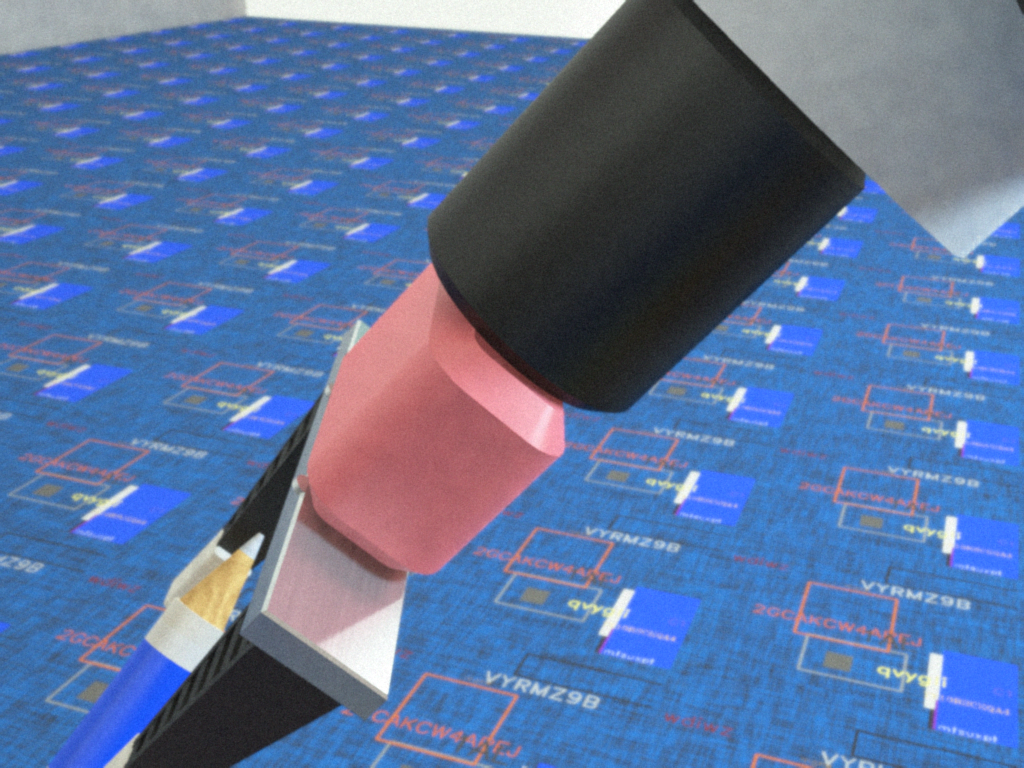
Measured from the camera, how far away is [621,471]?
1.191 m

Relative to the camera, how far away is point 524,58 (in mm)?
3956

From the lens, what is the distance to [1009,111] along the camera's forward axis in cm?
15.5

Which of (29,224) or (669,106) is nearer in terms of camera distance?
(669,106)

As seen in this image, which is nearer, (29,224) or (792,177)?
(792,177)

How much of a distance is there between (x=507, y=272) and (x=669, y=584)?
84.3 cm

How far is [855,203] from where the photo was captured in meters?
2.230

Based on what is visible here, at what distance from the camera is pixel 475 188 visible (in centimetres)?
19.2

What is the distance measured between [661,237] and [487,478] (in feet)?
0.147

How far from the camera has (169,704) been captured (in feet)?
0.676

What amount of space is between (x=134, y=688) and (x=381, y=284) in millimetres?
1492

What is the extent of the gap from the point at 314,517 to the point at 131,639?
0.770 meters

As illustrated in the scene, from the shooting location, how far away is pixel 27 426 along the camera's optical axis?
1.256 meters

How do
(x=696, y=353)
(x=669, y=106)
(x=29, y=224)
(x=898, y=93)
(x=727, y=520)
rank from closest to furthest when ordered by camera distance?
(x=898, y=93) → (x=669, y=106) → (x=727, y=520) → (x=696, y=353) → (x=29, y=224)

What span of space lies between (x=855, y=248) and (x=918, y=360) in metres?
0.496

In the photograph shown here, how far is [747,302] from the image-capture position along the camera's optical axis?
1.684m

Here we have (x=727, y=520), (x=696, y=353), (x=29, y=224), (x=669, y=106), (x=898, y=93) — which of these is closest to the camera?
(x=898, y=93)

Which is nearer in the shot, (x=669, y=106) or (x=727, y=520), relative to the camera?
(x=669, y=106)

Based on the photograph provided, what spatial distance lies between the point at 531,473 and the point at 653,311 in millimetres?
31

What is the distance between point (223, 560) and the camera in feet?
0.867

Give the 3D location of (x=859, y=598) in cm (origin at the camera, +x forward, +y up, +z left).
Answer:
(98.7, -16.8, -27.2)

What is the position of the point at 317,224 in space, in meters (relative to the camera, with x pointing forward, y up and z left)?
(2.011, 0.254, 0.310)

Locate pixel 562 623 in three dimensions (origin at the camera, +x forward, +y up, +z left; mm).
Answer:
(944, -179, -38)
